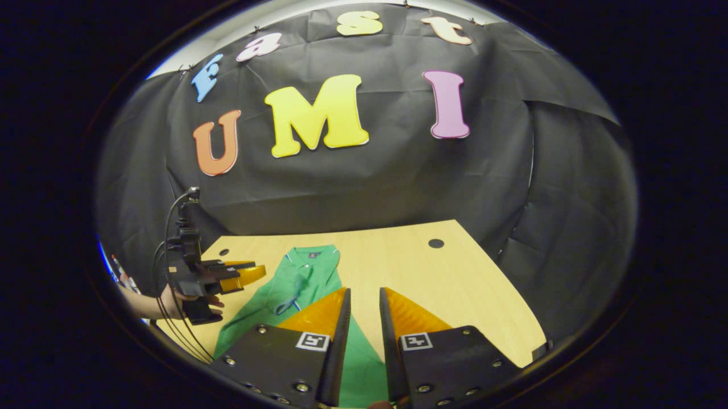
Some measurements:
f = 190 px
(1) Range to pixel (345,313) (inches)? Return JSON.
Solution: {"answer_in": 3.9}
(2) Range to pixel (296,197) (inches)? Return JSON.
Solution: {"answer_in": 25.4}
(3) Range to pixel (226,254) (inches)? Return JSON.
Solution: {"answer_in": 22.2}
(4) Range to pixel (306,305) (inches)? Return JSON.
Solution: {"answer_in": 13.6}
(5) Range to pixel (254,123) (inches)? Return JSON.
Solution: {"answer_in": 20.5}
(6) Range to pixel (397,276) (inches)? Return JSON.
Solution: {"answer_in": 17.3}
